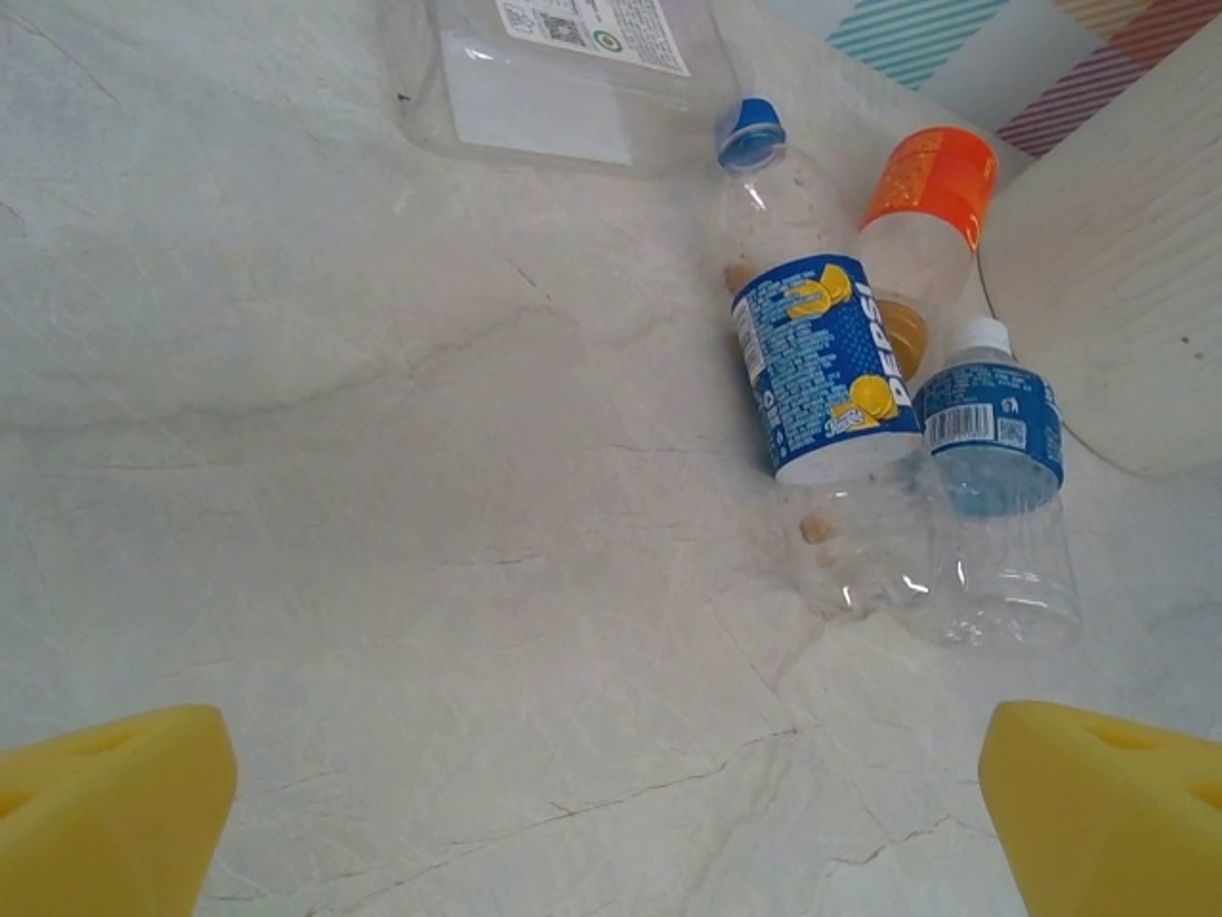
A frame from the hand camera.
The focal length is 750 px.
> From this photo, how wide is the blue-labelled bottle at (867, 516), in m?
About 0.055 m
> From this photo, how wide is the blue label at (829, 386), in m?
About 0.054 m
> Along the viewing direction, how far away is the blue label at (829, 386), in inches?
About 11.0 in
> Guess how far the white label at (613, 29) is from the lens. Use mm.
About 297 mm
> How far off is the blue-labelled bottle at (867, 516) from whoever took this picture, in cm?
About 32.6 cm
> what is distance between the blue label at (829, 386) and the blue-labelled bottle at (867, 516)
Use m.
About 0.076 m
